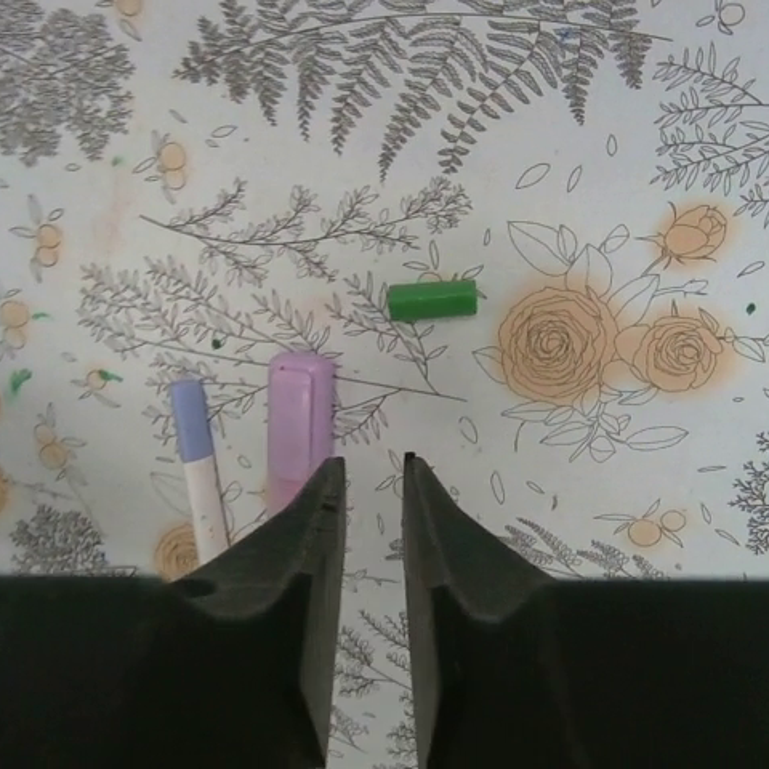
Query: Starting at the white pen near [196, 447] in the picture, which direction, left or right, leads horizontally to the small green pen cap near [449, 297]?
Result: Right.
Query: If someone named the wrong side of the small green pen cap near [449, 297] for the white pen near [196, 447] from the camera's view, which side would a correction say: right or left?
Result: Left.
